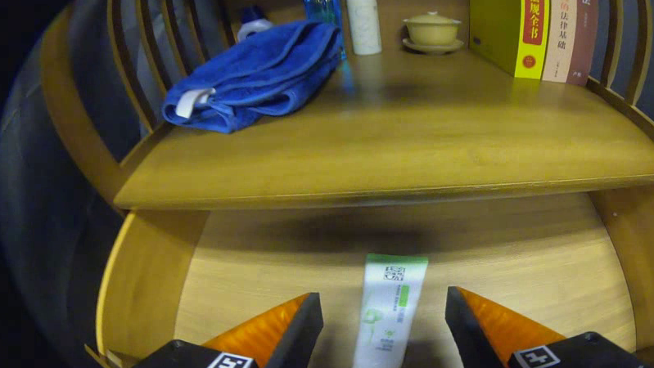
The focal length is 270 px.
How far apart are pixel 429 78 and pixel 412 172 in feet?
0.611

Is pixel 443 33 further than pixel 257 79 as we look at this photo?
Yes

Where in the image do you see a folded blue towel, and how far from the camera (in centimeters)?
[260,76], 27.3 centimeters

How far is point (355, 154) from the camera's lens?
0.608 feet

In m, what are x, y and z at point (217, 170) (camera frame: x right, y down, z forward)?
(-0.094, -0.014, 0.216)

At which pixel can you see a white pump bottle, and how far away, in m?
(363, 11), 0.383 m

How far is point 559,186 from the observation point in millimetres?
122

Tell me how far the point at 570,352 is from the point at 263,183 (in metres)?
0.201

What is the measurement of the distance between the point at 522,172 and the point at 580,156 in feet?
0.211

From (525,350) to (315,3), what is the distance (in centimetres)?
54.0

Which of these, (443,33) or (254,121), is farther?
(443,33)

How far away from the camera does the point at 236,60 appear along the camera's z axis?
29.8 cm

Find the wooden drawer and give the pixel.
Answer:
(555, 272)

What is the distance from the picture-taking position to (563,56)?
211 mm

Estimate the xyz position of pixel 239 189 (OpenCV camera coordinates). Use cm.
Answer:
(-6.4, 0.4, 18.7)

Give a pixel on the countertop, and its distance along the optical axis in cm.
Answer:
(408, 141), 18.3 cm

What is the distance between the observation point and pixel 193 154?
9.95 inches

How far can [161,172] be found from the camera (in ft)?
0.812

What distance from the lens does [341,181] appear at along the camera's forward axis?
166 mm

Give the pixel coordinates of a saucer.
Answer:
(433, 48)

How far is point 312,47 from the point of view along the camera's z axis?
0.938 feet

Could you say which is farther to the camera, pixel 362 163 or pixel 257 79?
pixel 257 79
